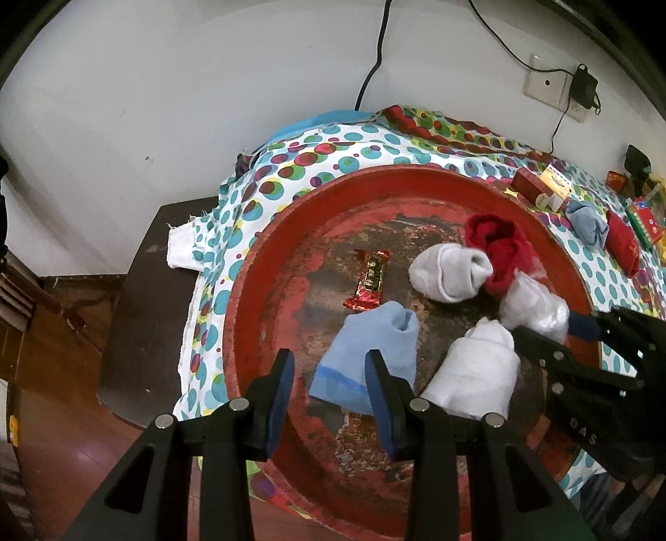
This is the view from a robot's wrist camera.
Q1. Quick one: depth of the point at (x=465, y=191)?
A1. 9.3 inches.

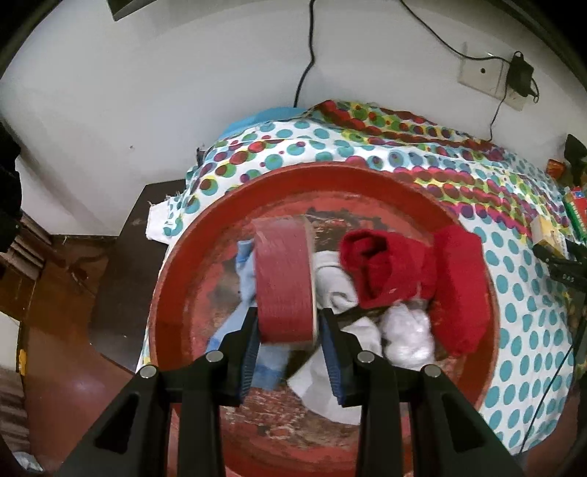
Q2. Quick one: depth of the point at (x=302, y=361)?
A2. 7.1 inches.

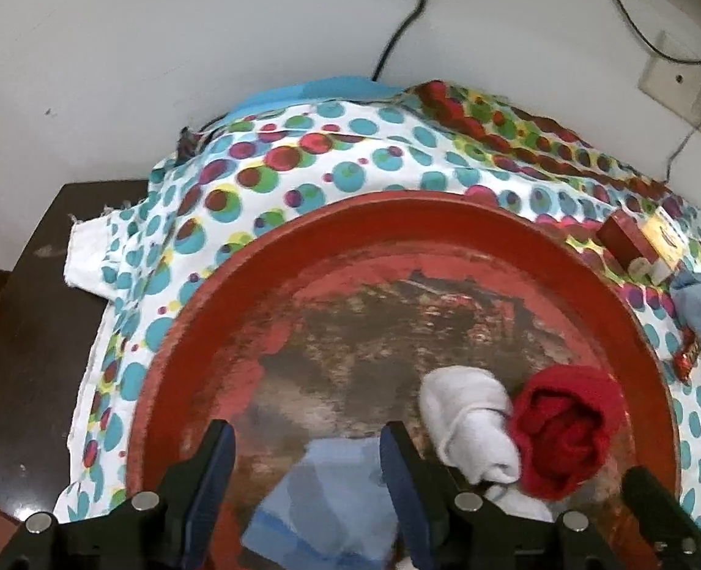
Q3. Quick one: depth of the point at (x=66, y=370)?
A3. 12.7 inches.

